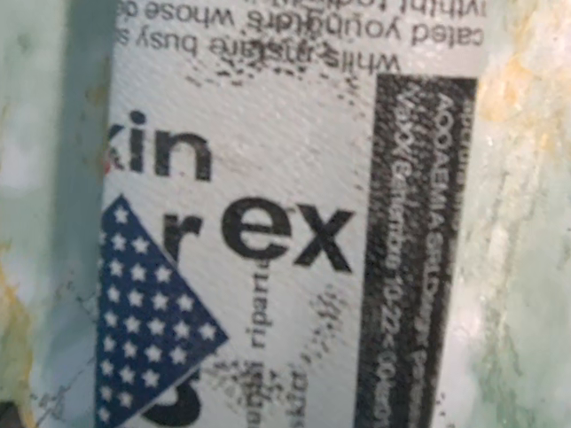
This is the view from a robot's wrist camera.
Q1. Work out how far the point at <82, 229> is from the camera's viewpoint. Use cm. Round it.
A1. About 13 cm

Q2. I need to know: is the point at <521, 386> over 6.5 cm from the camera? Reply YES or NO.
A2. YES

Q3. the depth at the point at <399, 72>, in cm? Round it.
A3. About 9 cm

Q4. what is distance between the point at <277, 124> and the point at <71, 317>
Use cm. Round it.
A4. About 7 cm

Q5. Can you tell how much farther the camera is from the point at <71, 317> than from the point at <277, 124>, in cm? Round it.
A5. About 4 cm

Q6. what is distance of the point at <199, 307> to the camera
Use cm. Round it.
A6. About 10 cm

